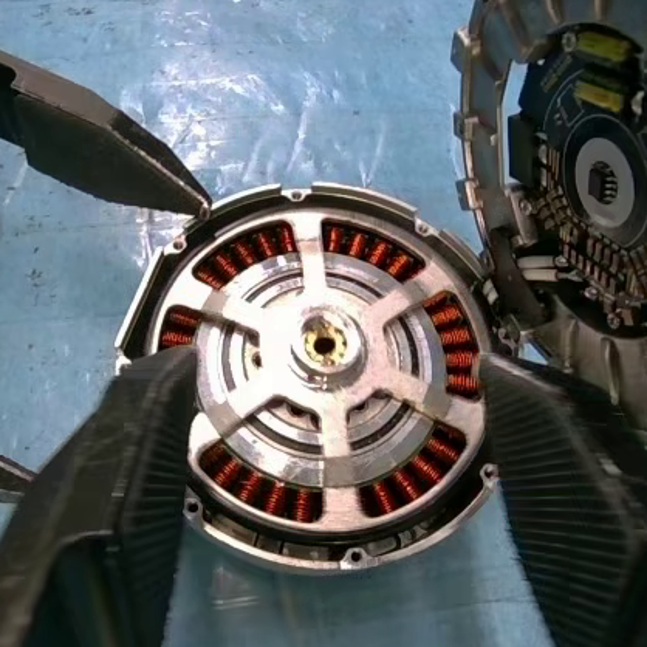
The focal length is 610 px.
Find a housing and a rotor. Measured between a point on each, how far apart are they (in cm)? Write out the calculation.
Housing: at (321, 400), depth ≈ 13.7 cm
Rotor: at (318, 345), depth ≈ 14.3 cm
Offset across the image ≈ 1.2 cm
Depth offset = 14.3 − 13.7 = 0.6 cm
Total distance = √(offset across the image² + depth offset²) = √(1.2² + 0.6²) = 1.3 cm
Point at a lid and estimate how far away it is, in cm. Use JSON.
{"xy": [619, 184], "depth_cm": 10.1}
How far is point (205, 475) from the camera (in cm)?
12.8
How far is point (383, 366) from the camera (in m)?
0.14
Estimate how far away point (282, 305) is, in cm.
14.7
